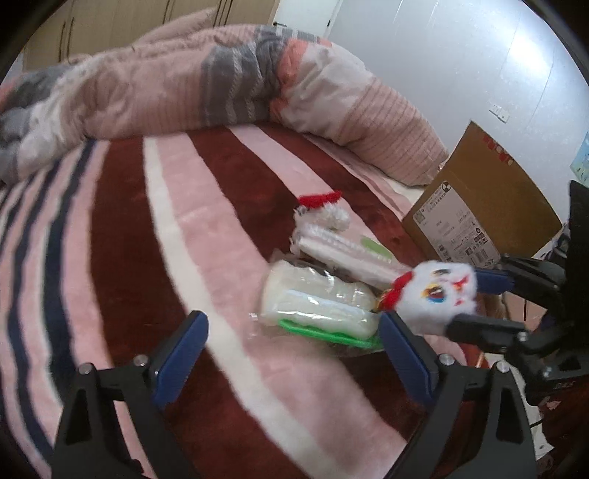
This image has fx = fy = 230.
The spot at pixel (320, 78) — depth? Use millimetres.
294 mm

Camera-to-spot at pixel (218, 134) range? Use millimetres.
329 mm

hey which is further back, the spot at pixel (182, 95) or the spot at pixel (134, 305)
The spot at pixel (182, 95)

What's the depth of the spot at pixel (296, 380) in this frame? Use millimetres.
141 mm

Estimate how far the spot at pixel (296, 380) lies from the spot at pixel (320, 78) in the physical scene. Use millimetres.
407 mm

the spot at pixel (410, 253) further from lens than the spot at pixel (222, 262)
Yes

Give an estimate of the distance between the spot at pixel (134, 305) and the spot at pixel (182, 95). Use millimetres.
322 mm

